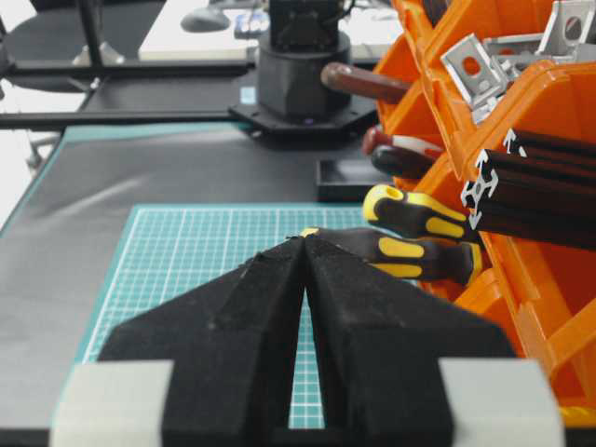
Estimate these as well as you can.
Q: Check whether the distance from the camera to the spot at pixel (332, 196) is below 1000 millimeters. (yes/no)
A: Yes.
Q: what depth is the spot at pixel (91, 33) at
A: About 896 millimeters.
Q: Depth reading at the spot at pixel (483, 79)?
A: About 276 millimeters.
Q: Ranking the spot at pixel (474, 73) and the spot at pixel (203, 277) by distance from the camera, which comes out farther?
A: The spot at pixel (203, 277).
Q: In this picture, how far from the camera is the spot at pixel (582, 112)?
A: About 206 millimeters.
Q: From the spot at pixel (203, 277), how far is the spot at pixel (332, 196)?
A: About 166 millimeters.
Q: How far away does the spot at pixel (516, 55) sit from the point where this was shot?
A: About 279 millimeters.
